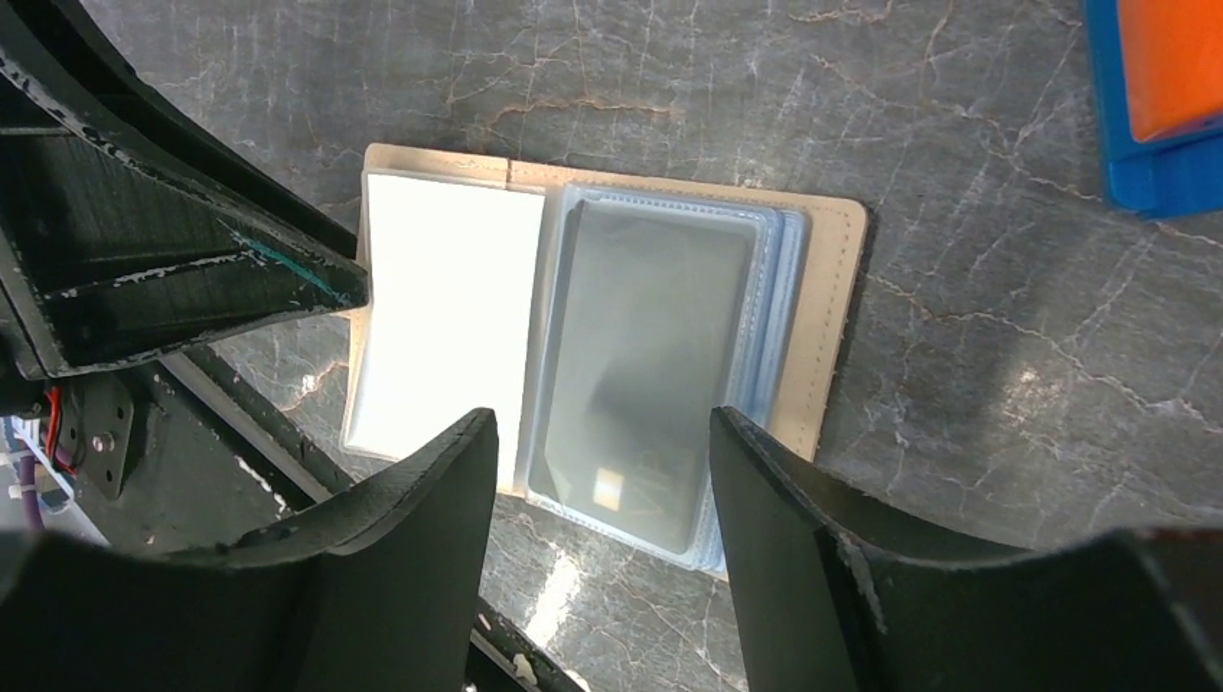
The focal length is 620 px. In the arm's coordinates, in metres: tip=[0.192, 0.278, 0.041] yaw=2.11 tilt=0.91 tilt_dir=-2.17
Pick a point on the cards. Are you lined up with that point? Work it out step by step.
Cards: pixel (649, 332)
Spot straight below the gripper: (637, 407)
Gap right in the image ~ 0.004 m
Gap up in the image ~ 0.021 m
Image right, in the arm's axes = (cos(yaw), sin(yaw)) = (cos(2.11), sin(2.11)) = (-0.513, 0.858)
Image up, in the arm's axes = (-sin(yaw), cos(yaw)) = (-0.858, -0.513)
Move = gap right * image right + gap up * image up = 0.004 * (-0.513, 0.858) + 0.021 * (-0.858, -0.513) = (-0.020, -0.007) m
New position = tip + move = (0.192, 0.278) + (-0.020, -0.007) = (0.172, 0.271) m
Distance to move = sqrt((-0.020)**2 + (-0.007)**2) = 0.021 m
Lined up (within 0.02 m)? 0.021 >= 0.02, so no
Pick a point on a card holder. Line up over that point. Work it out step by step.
Card holder: pixel (834, 319)
Spot straight below the gripper: (637, 407)
Gap right in the image ~ 0.048 m
Gap up in the image ~ 0.024 m
Image right, in the arm's axes = (cos(yaw), sin(yaw)) = (cos(2.11), sin(2.11)) = (-0.513, 0.858)
Image up, in the arm's axes = (-sin(yaw), cos(yaw)) = (-0.858, -0.513)
Move = gap right * image right + gap up * image up = 0.048 * (-0.513, 0.858) + 0.024 * (-0.858, -0.513) = (-0.045, 0.029) m
New position = tip + move = (0.192, 0.278) + (-0.045, 0.029) = (0.147, 0.307) m
Distance to move = sqrt((-0.045)**2 + 0.029**2) = 0.054 m
Already lined up (within 0.02 m)? 0.054 >= 0.02, so no
